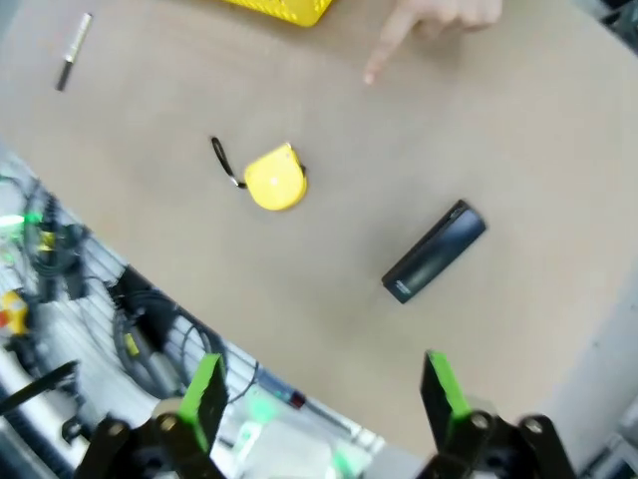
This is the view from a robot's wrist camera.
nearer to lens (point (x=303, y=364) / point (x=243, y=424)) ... point (x=303, y=364)
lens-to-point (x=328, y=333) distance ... 38.9 cm
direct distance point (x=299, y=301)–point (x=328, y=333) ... 4.7 cm
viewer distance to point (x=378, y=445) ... 54.9 cm
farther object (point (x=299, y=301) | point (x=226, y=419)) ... point (x=226, y=419)
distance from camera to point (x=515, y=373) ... 35.6 cm
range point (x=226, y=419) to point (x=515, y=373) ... 47.4 cm
